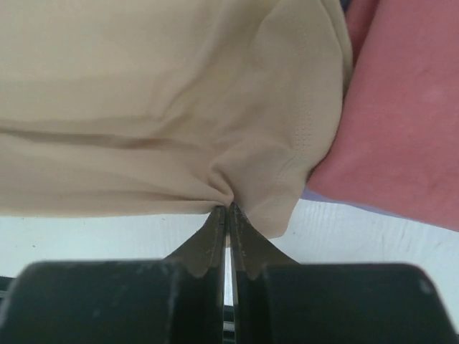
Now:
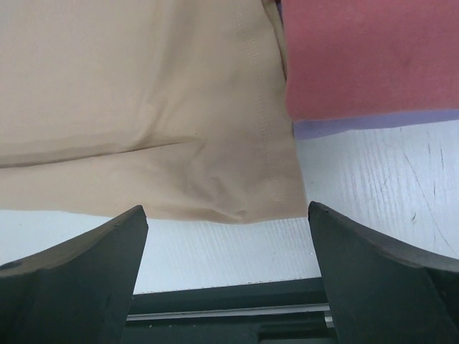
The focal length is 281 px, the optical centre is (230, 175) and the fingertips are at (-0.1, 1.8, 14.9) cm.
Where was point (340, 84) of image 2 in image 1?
[370, 183]
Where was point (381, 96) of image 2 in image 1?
[400, 205]
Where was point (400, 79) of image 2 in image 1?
[422, 197]
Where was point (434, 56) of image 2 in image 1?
[456, 189]
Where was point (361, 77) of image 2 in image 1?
[390, 184]
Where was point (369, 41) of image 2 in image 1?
[411, 157]
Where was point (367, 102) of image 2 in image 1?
[384, 205]
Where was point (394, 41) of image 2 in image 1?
[430, 164]
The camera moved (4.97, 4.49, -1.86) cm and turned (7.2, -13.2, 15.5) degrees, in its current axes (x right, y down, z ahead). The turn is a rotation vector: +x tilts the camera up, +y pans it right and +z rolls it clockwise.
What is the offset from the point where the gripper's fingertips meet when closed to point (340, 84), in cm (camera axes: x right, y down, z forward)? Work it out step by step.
Same point in image 1: (370, 183)
Lens distortion: small
With the camera's turn undone = (370, 183) rotated by (-7.2, 13.2, -15.5) degrees = (465, 169)
Shift in x = 465 - 340 = 125 px
Pixels from centre = 465 - 230 = 235 px
Depth = (focal length × move right - pixels from centre × move ahead) / shift = (281 × 4.97 - 235 × (-1.86)) / 125 = (1396.57 - (-437.1)) / 125 = 1833.67 / 125 = 14.7 cm
Right of the camera = (x - centre x) × depth / focal length = (340 - 230) × 14.7 / 281 = 5.8 cm
Down from the camera = (y - centre y) × depth / focal length = (84 - 175) × 14.7 / 281 = -4.8 cm
Offset = (right, down, depth) - fingertips = (5.8, -4.8, 14.7) - (-0.1, 1.8, 14.9) = (5.9, -6.6, -0.2) cm
Is that point where the fingertips would close? no
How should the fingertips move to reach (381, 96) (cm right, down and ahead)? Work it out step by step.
Same point in image 1: (400, 205)
Lens distortion: small
With the camera's turn undone = (400, 205) rotated by (-7.2, 13.2, -15.5) degrees = (515, 184)
Shift in x = 515 - 381 = 134 px
Pixels from centre = 515 - 230 = 285 px
Depth = (focal length × move right - pixels from centre × move ahead) / shift = (281 × 4.97 - 285 × (-1.86)) / 134 = (1396.57 - (-530.1)) / 134 = 1926.67 / 134 = 14.4 cm
Right of the camera ≈ 7.9 cm
Down from the camera ≈ -4.1 cm
Offset = (right, down, depth) - fingertips = (7.9, -4.1, 14.4) - (-0.1, 1.8, 14.9) = (8.0, -5.9, -0.5) cm
Is that point where the fingertips would close? no
